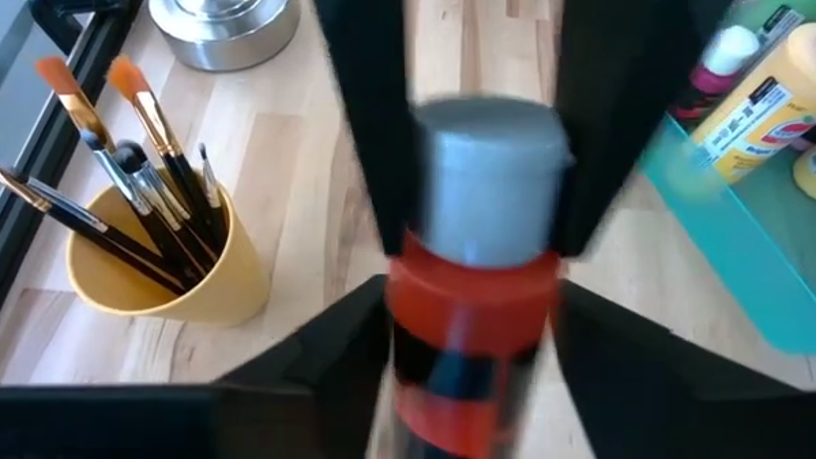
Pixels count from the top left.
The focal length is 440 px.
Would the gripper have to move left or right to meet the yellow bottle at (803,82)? right
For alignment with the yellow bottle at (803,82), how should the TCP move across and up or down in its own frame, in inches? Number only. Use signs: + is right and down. [7.8, -1.7]
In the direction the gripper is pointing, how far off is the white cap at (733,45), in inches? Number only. 8.7
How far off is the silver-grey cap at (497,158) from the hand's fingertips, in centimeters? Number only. 5.5
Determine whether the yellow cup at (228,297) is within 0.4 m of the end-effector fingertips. yes
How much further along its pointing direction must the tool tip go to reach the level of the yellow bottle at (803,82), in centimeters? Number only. 16.0
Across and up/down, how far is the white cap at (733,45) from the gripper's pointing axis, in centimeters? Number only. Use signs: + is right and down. [19.5, -6.4]
